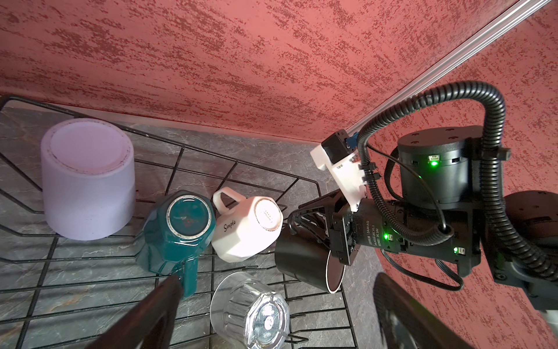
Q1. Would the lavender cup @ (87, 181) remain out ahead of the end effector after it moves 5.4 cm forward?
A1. Yes.

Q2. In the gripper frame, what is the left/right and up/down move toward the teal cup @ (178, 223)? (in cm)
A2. Left by 10.1 cm, down by 4.8 cm.

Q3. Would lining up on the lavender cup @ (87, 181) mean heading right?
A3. No.

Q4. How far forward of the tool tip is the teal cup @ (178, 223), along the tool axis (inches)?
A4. About 4.0 in.

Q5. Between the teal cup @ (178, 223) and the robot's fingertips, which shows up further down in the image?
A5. The robot's fingertips.

